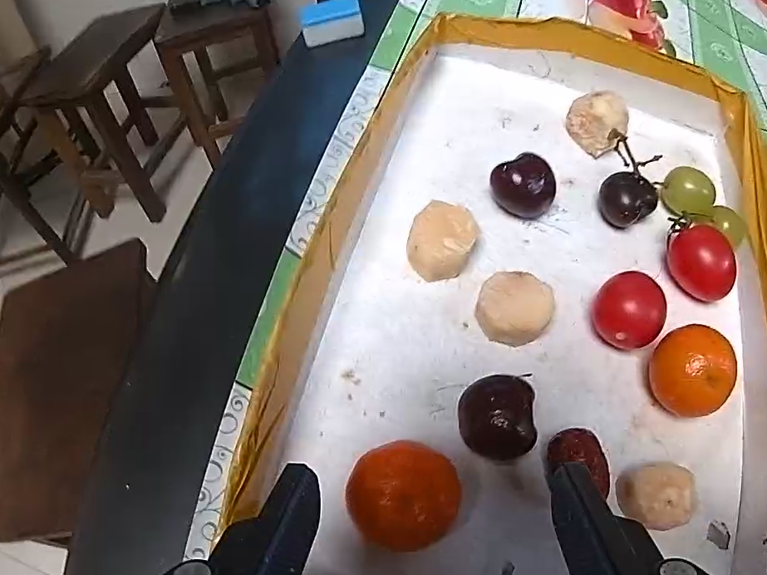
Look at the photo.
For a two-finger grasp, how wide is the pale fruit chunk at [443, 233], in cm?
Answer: 2.5 cm
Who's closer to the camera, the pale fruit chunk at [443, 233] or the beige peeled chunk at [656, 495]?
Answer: the beige peeled chunk
